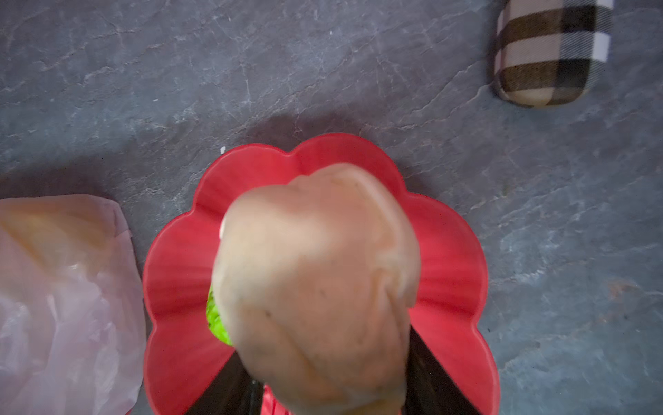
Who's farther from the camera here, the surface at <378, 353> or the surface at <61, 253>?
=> That would be the surface at <61, 253>.
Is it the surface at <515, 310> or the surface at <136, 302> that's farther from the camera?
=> The surface at <136, 302> is further.
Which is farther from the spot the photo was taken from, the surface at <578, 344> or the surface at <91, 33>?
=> Looks like the surface at <91, 33>.
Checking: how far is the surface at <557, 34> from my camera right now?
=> Roughly 16cm from the viewpoint.
